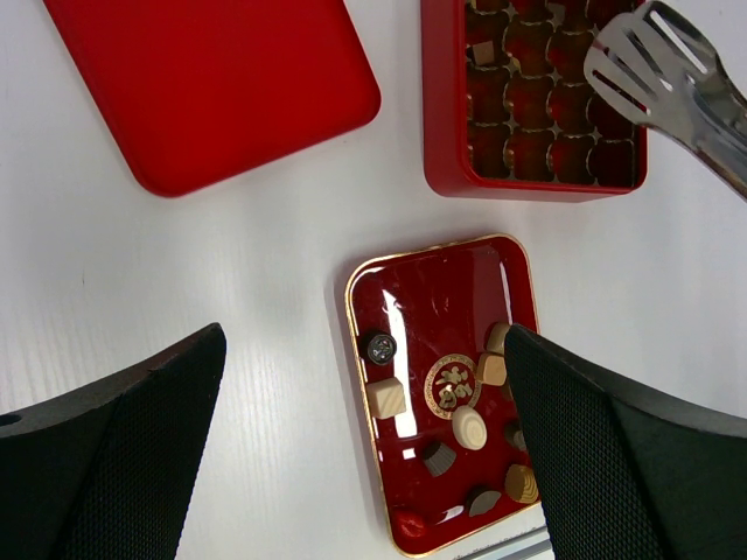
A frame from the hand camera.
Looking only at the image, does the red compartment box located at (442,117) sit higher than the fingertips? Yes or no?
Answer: yes
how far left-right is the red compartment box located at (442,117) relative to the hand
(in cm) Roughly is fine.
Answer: 6 right
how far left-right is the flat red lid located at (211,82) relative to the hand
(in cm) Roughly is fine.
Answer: 11 left
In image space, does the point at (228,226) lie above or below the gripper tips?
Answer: above
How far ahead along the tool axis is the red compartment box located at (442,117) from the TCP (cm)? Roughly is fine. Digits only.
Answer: 23
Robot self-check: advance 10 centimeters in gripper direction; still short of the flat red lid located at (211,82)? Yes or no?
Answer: yes
